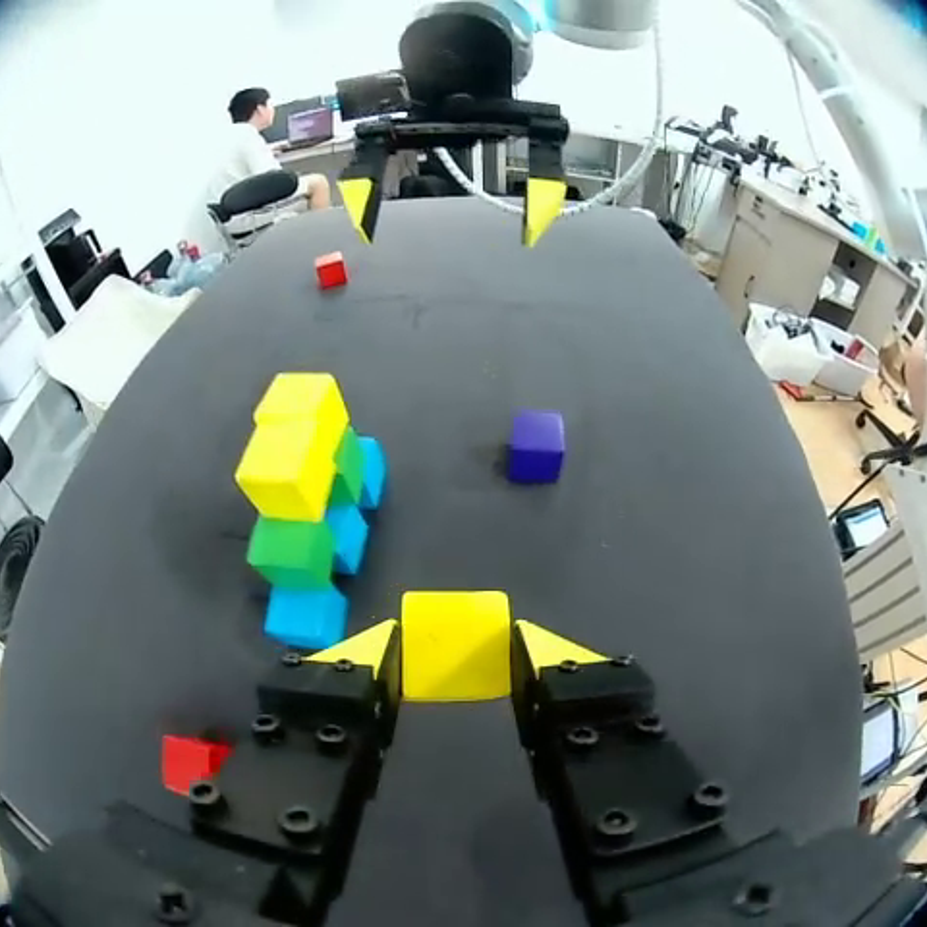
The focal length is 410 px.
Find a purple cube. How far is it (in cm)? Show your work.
Location: (537, 443)
Endpoints: (536, 412), (536, 481)
Span in the image = 481 - 412 = 69 px
Real span: about 4.2 cm
Distance = focal length * real span / span in the image = 410 * 4.2 / 69 = 25.0 cm
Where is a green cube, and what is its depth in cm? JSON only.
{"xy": [288, 551], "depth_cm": 16.2}
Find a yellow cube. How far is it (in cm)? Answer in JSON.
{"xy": [456, 632], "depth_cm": 10.8}
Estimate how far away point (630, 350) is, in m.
0.322
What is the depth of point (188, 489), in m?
0.260
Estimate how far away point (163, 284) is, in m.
1.443
